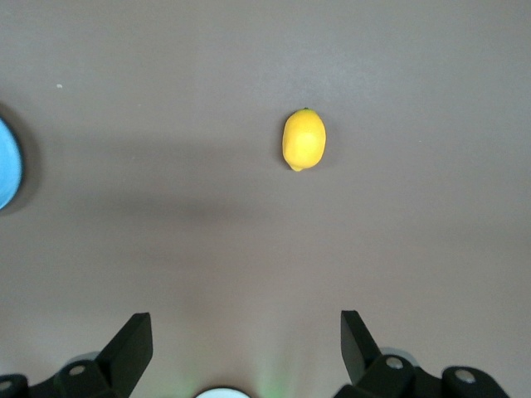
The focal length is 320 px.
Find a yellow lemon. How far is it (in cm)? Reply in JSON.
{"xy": [305, 140], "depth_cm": 44.8}
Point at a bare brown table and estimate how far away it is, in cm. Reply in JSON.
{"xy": [166, 99], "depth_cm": 47.1}
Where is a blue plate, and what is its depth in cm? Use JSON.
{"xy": [9, 163], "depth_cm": 48.1}
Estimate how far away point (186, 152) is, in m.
0.494
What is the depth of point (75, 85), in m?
0.462
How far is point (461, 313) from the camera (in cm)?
59.5
